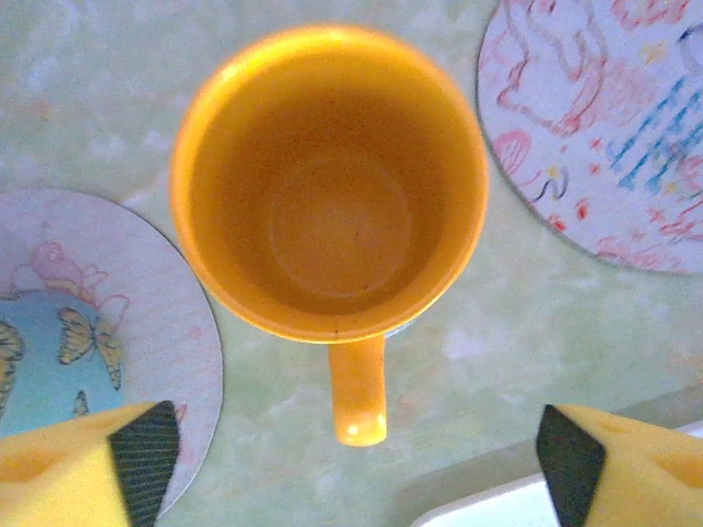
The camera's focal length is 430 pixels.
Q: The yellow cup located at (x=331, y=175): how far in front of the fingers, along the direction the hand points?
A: Approximately 13.0 centimeters.
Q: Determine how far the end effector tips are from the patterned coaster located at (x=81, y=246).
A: Something like 18.2 centimeters.
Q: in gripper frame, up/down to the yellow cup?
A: Just 0.9 centimeters up.
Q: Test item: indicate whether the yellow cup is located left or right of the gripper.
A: My answer: left.
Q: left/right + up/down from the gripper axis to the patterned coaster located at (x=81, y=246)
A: Go 13.7 centimeters left and 2.3 centimeters down.
